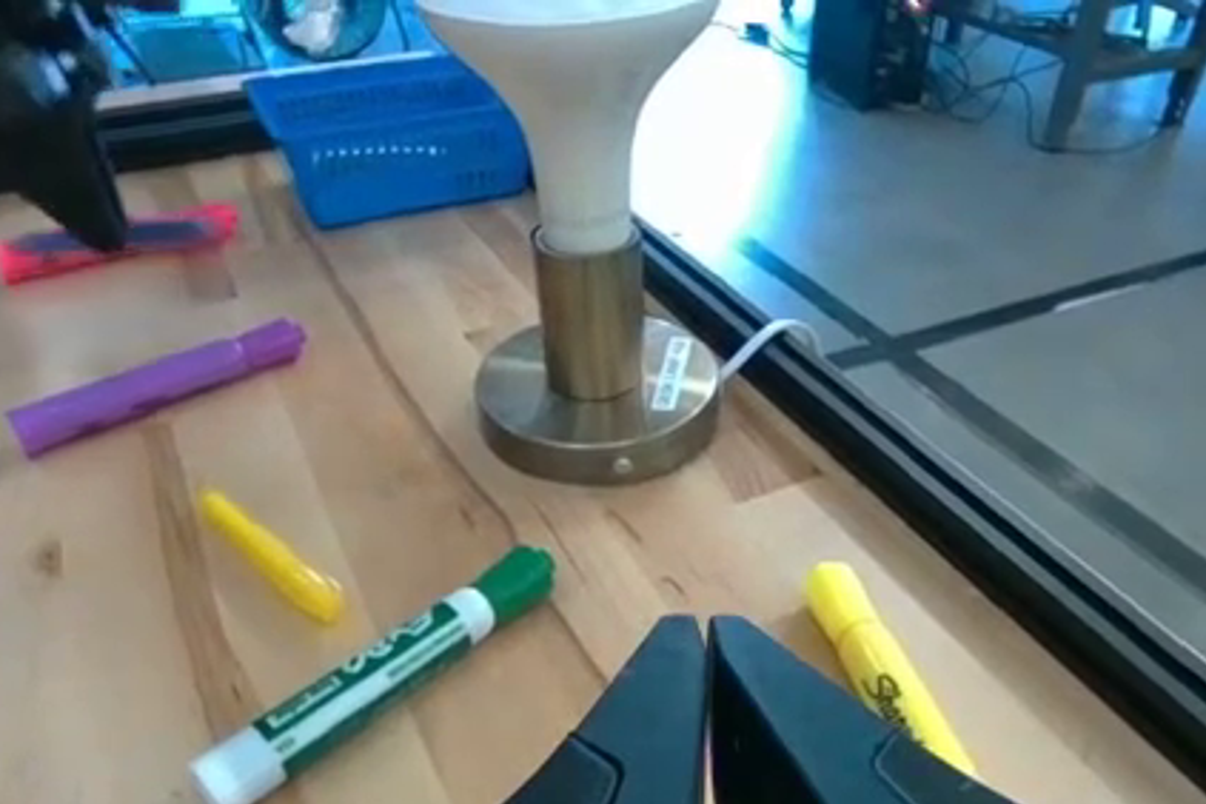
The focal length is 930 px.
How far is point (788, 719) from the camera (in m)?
0.078
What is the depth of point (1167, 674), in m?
0.262
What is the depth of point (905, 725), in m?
0.253
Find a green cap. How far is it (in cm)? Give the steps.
Position in the image: (517, 583)
Endpoints: (491, 602), (552, 556)
Span in the image = sqrt((552 - 491)**2 + (602 - 556)**2) = 76 px
True span ~ 2.5 cm
Distance = focal length * true span / span in the image = 930 * 2.5 / 76 = 30.6 cm
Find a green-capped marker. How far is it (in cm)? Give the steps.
Position in the image: (272, 751)
Endpoints: (203, 796), (552, 564)
Span in the image = sqrt((552 - 203)**2 + (796 - 564)**2) = 419 px
True span ~ 11.9 cm
Distance = focal length * true span / span in the image = 930 * 11.9 / 419 = 26.4 cm
